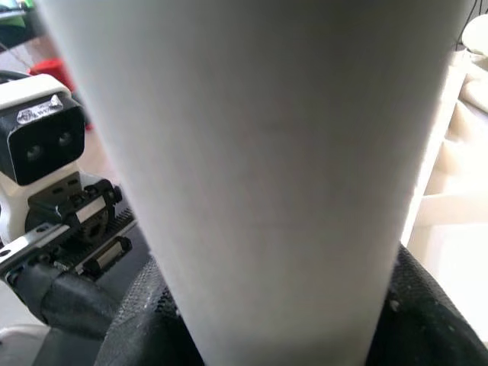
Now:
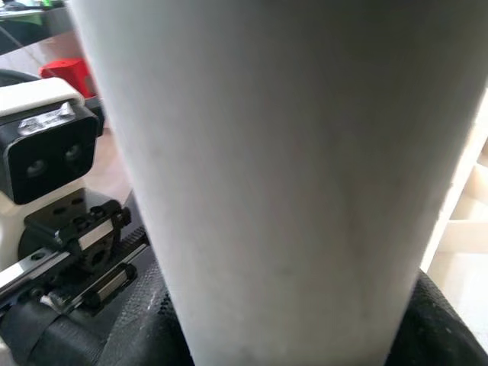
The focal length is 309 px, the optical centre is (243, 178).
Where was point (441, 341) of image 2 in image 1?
on the gripper
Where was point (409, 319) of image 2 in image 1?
on the gripper
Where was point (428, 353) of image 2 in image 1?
on the gripper
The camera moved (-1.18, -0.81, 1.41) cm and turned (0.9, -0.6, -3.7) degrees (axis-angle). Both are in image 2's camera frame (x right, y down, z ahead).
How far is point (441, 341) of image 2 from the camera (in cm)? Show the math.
In image 1: it moves with the camera, so can't triangulate
Depth ≈ 5.9 cm
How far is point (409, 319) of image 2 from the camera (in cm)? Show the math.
In image 1: it moves with the camera, so can't triangulate
Depth ≈ 6.4 cm
